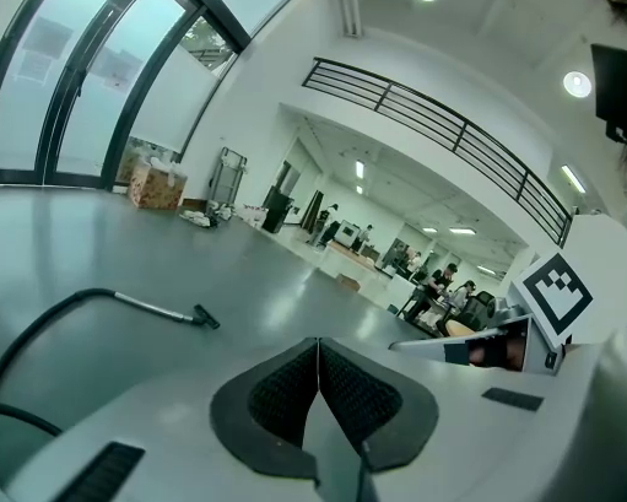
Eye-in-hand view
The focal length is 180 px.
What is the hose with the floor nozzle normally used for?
Vacuuming dirt off floors.
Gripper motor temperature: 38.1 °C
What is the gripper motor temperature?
The gripper motor temperature is 38.1 °C.
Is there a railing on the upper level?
Yes, a black railing runs along the upper level.
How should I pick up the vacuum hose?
Grip it by the rigid metal tube and lift gently so the flexible hose doesn't kink.
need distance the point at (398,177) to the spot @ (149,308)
Roughly 4.83 m.
